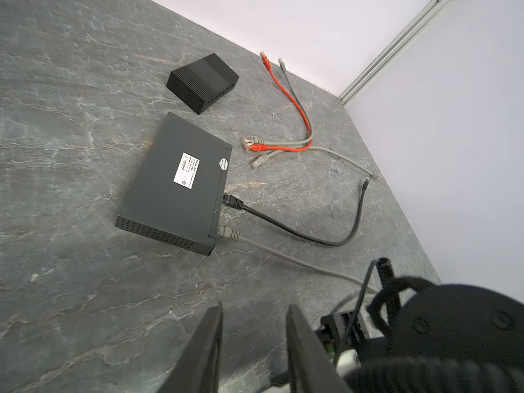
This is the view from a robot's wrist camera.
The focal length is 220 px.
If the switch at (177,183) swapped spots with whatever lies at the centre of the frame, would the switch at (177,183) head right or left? Right.
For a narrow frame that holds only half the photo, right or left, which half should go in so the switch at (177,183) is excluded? Right.
